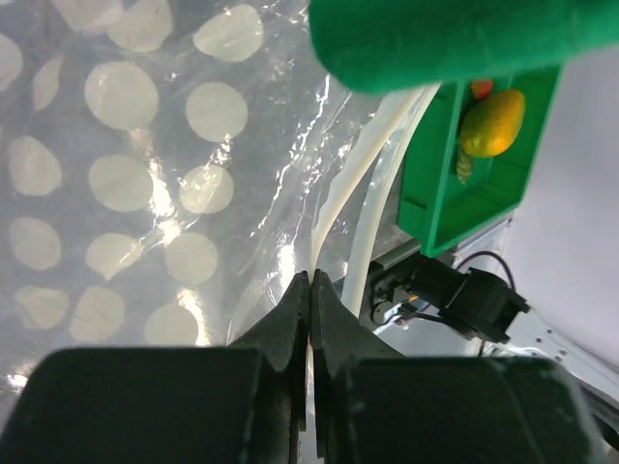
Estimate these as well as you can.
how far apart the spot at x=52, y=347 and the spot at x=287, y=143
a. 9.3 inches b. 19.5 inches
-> a
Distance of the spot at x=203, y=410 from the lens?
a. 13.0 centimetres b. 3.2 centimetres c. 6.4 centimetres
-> b
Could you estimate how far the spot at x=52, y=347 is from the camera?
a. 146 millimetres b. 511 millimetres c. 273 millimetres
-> c
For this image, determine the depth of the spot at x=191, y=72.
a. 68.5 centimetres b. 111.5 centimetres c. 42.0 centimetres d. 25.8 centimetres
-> d
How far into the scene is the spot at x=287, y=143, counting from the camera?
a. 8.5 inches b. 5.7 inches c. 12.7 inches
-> c
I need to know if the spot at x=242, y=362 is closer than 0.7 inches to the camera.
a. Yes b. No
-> b
